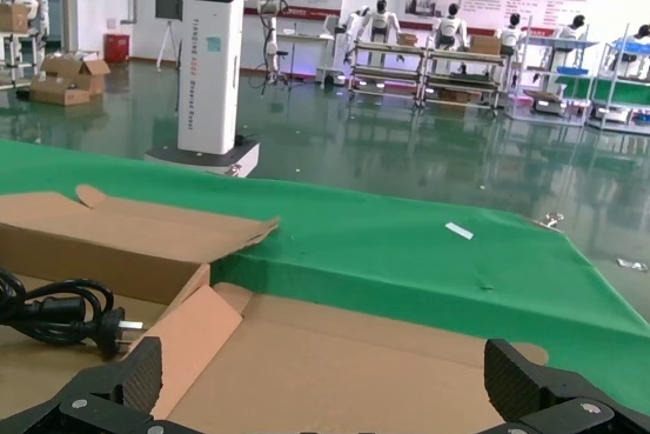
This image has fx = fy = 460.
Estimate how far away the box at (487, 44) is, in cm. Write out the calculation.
Real size ≈ 35.3 cm
Endpoints: (471, 43), (500, 46)
Apparent size = √((500 - 471)² + (46 - 43)²) = 29 px
Distance from the camera = focal length × real size / apparent size = 460 × 35.3 / 29 = 559.9 cm
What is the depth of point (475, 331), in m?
0.457
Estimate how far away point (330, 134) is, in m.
4.390
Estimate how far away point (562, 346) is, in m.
0.442
